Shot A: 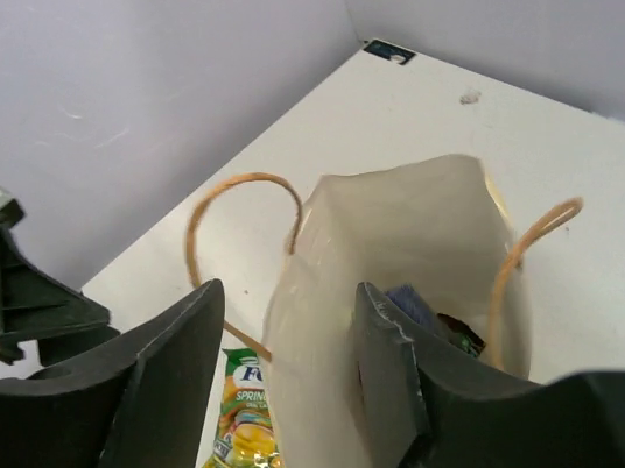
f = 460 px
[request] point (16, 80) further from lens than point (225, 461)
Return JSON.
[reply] {"result": true}
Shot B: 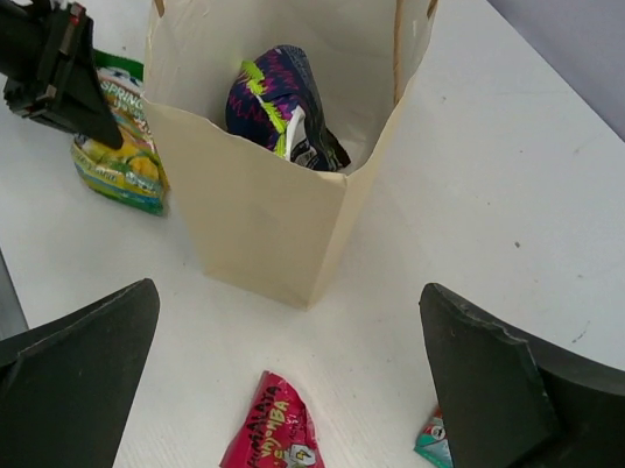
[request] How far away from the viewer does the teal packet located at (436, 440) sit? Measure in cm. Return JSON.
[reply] {"result_cm": 40.0}
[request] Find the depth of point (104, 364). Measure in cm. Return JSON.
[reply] {"result_cm": 11.0}
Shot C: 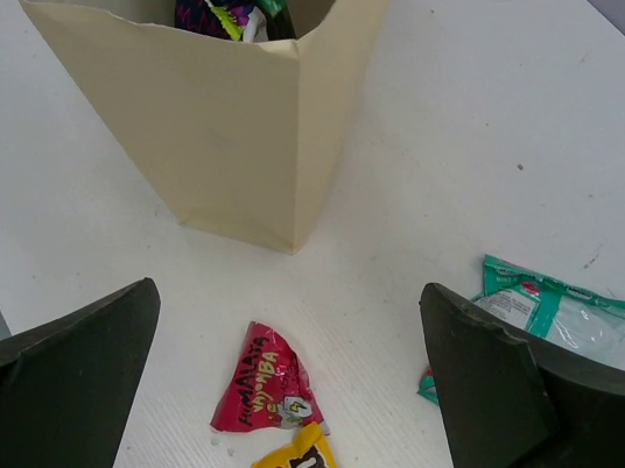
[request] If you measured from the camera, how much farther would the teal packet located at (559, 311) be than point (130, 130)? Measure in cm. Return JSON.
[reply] {"result_cm": 12.4}
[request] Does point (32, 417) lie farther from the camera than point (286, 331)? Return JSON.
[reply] {"result": false}
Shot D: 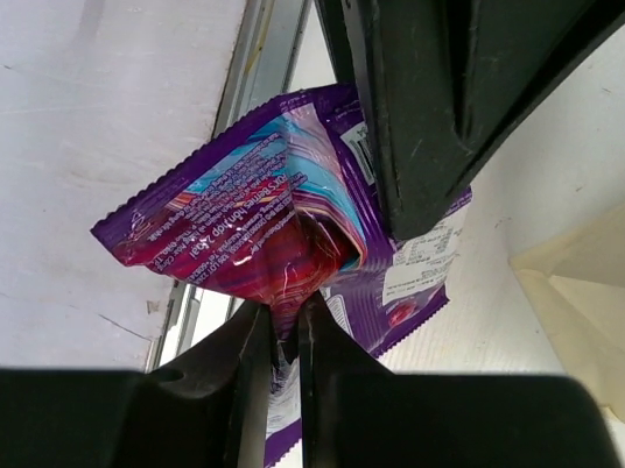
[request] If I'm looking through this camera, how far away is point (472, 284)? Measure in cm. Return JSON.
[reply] {"result_cm": 29.9}
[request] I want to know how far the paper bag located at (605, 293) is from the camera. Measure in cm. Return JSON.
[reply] {"result_cm": 19.9}
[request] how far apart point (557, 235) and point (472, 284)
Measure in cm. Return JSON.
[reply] {"result_cm": 6.4}
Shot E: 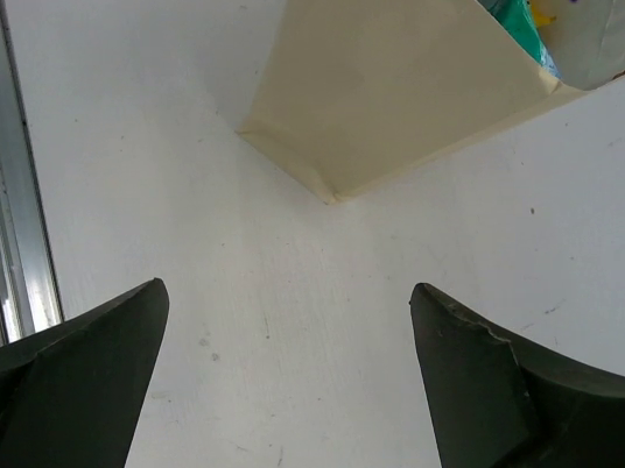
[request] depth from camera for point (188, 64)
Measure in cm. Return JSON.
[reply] {"result_cm": 41.8}
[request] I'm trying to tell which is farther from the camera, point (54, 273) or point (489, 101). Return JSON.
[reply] {"result": "point (54, 273)"}
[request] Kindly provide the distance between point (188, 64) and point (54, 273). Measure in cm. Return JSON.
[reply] {"result_cm": 21.6}
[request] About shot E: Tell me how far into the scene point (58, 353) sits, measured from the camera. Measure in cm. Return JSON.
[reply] {"result_cm": 8.6}
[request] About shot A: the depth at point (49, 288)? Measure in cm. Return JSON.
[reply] {"result_cm": 38.3}
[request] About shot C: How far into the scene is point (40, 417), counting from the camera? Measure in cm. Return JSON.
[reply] {"result_cm": 8.4}
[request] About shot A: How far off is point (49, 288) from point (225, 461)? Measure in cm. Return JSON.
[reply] {"result_cm": 24.9}
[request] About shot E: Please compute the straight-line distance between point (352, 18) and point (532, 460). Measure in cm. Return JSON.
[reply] {"result_cm": 21.2}
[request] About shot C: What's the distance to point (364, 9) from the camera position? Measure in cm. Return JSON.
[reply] {"result_cm": 21.2}
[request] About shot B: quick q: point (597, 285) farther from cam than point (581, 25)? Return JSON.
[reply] {"result": false}
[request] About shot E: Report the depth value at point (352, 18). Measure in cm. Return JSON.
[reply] {"result_cm": 22.8}
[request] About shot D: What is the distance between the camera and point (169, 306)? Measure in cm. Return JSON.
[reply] {"result_cm": 30.6}
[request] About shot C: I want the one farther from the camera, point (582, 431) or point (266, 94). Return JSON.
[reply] {"result": "point (266, 94)"}
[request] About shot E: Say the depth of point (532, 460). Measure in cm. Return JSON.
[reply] {"result_cm": 7.2}
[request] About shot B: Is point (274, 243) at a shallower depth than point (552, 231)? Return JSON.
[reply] {"result": true}
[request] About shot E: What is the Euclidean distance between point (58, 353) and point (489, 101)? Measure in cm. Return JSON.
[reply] {"result_cm": 21.4}
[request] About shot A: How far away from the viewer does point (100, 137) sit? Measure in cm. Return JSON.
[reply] {"result_cm": 70.3}
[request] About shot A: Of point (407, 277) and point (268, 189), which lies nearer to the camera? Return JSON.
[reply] {"result": "point (407, 277)"}
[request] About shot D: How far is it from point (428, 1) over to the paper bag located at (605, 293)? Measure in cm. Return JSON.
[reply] {"result_cm": 16.8}
